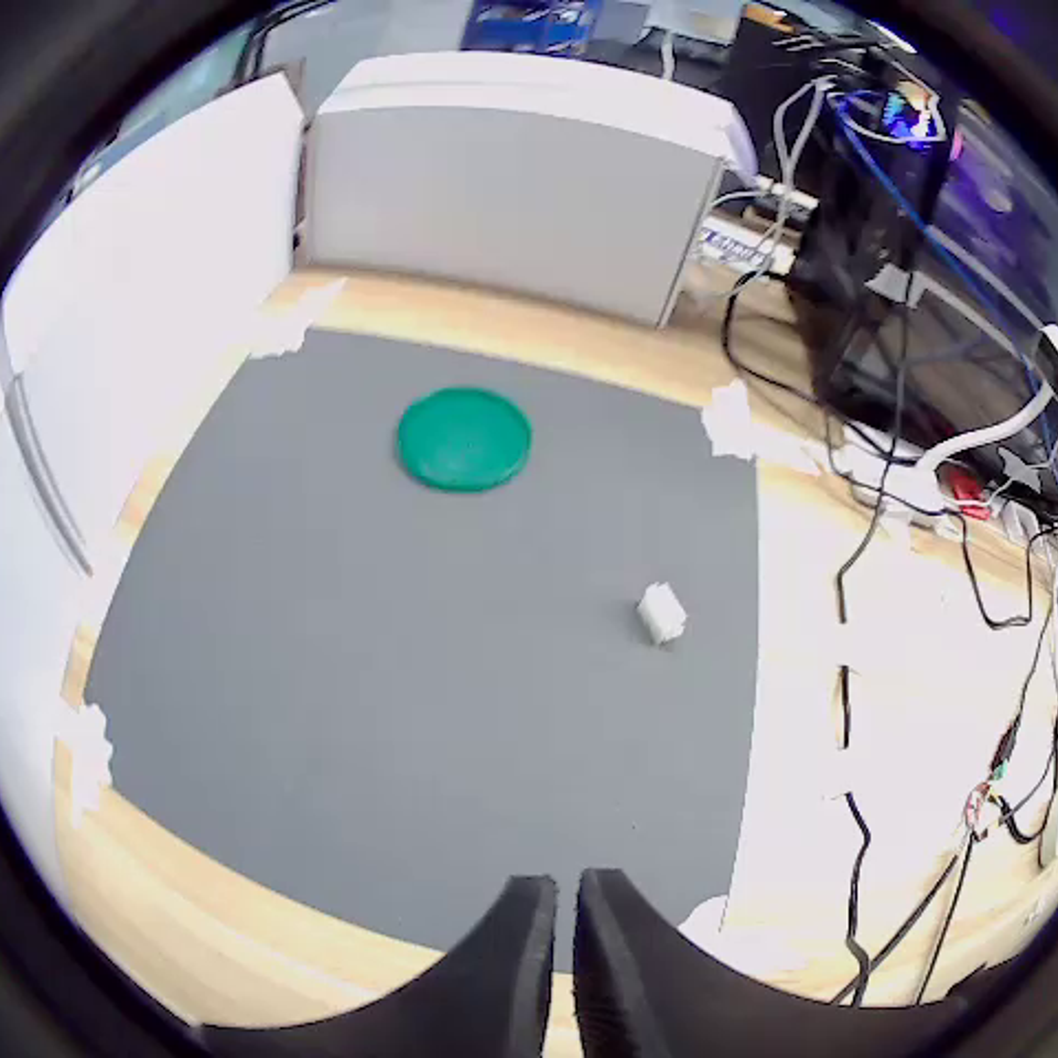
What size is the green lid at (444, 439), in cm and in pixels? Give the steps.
True size: about 8.3 cm
Endpoints: (397, 439), (530, 439)
Size in pixels = 530 - 397 = 133 px
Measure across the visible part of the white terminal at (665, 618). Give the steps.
True size: about 3.1 cm
Endpoints: (649, 586), (674, 637)
Size in pixels = sqrt((674 - 649)^2 + (637 - 586)^2) = 57 px
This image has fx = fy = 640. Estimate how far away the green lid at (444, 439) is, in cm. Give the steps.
Distance = focal length * true size / size in pixels = 640 * 8.3 / 133 = 39.9 cm
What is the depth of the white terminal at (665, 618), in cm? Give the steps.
Distance = focal length * true size / size in pixels = 640 * 3.1 / 57 = 34.8 cm
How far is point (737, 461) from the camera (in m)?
0.421
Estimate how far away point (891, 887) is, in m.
0.262
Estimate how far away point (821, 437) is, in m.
0.458
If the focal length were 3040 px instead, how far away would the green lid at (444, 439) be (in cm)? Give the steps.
Distance = focal length * true size / size in pixels = 3040 * 8.3 / 133 = 189.7 cm
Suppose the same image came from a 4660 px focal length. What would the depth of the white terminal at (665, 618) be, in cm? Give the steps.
Distance = focal length * true size / size in pixels = 4660 * 3.1 / 57 = 253.4 cm
